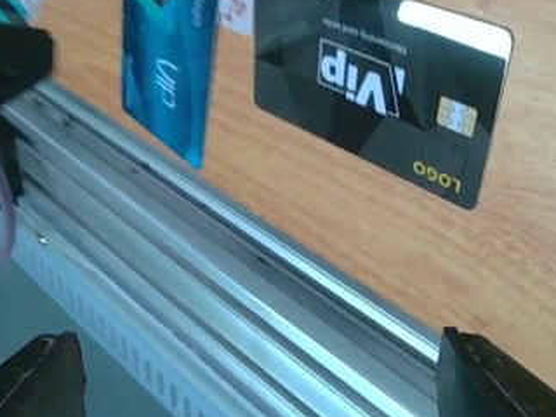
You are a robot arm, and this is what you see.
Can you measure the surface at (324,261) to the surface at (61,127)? 0.174 m
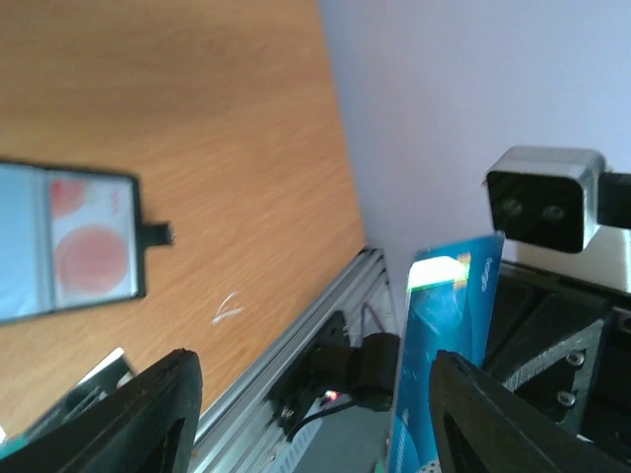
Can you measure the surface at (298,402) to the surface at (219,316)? 0.179 m
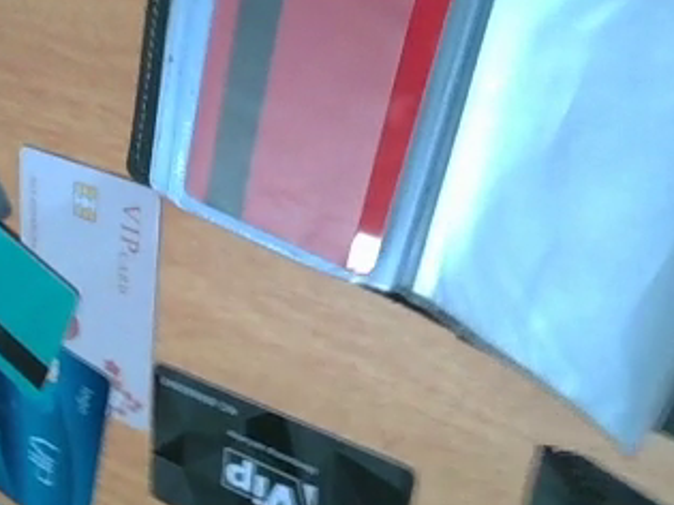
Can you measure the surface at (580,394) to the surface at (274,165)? 0.082 m
